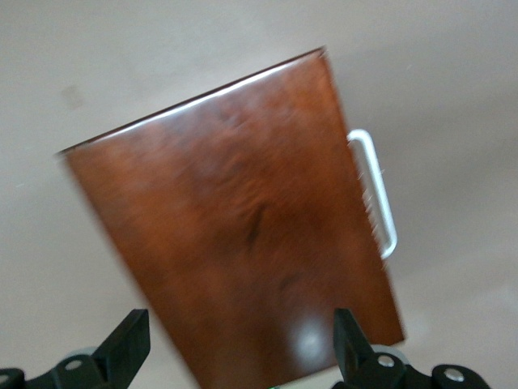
Input: From the tips of the fingers, how far forward along the approach axis is the box located at (x=243, y=243), in cm? Just the number.
Output: 15.3
Input: In the wrist image, what vertical offset does the box located at (x=243, y=243) have from the end effector's pointing axis, in cm?
Output: up by 0.3
